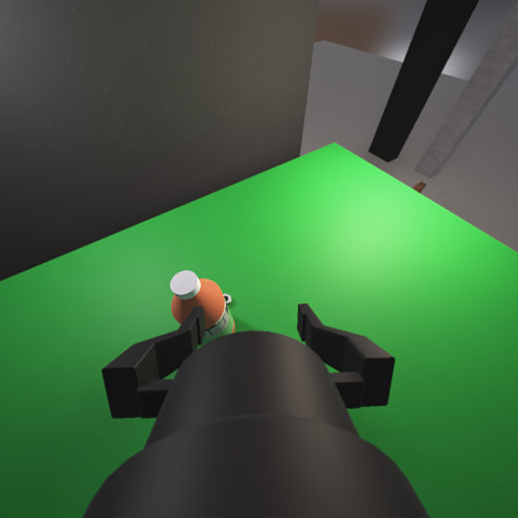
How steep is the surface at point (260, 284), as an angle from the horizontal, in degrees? 0
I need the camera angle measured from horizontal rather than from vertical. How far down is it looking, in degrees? 56
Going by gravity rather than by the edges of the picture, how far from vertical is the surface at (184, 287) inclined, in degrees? 90
